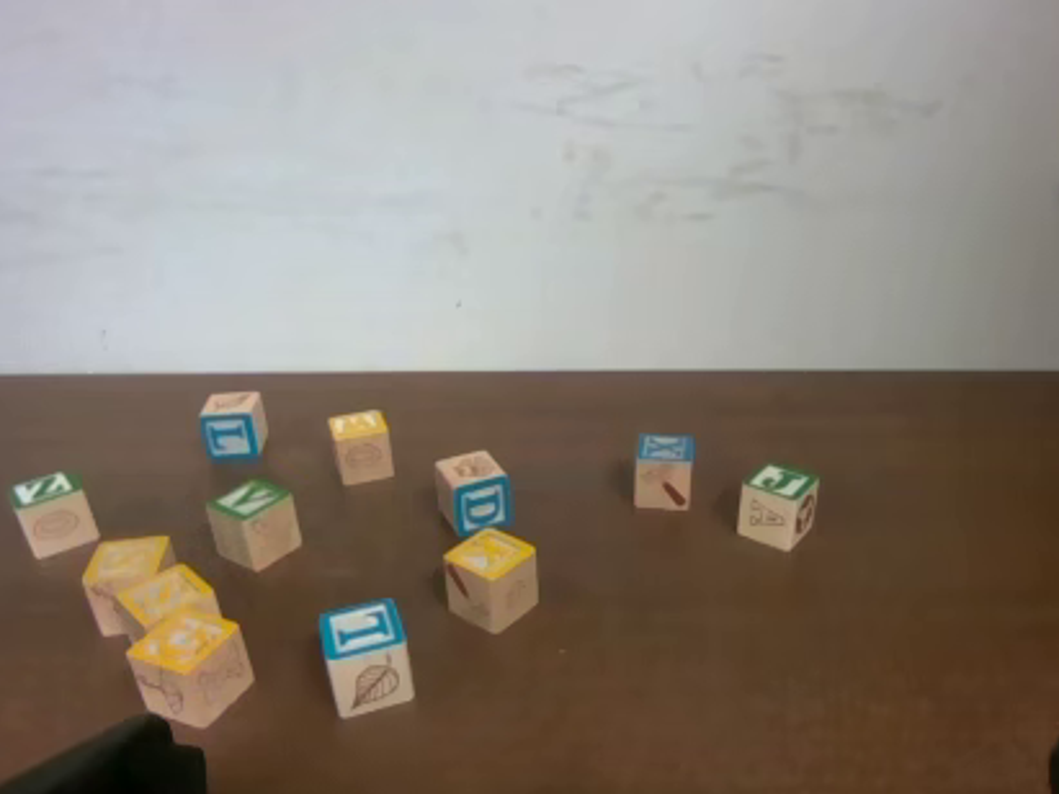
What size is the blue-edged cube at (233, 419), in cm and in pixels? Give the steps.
Physical size ≈ 4.1 cm
Endpoints: (233, 393), (233, 460)
Apparent size = 460 - 393 = 67 px
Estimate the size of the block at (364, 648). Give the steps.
Physical size ≈ 4.0 cm
Endpoints: (354, 606), (379, 706)
Apparent size = sqrt((379 - 354)^2 + (706 - 606)^2) = 103 px
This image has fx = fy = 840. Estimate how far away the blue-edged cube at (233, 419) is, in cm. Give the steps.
Depth = focal length * physical size / apparent size = 840 * 4.1 / 67 = 51.4 cm
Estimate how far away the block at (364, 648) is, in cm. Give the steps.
Depth = focal length * physical size / apparent size = 840 * 4.0 / 103 = 32.6 cm
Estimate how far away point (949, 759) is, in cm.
30.9
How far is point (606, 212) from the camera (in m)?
0.571
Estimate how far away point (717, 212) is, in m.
0.572
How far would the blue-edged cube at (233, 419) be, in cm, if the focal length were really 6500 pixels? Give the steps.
Depth = focal length * physical size / apparent size = 6500 * 4.1 / 67 = 397.8 cm
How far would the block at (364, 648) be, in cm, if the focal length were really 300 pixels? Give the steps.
Depth = focal length * physical size / apparent size = 300 * 4.0 / 103 = 11.7 cm
